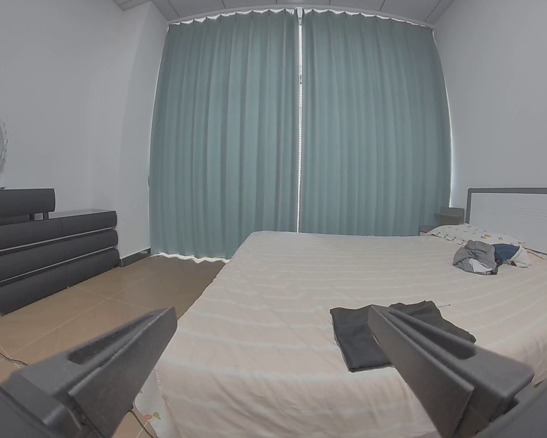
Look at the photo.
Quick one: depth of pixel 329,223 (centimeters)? 202.3 cm
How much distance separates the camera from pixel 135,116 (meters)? 1.743 m
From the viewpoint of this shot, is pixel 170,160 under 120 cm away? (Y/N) N
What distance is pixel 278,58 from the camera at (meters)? 1.837 m
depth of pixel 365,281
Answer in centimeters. 75.2 cm
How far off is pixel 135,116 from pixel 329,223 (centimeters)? 224.5 cm
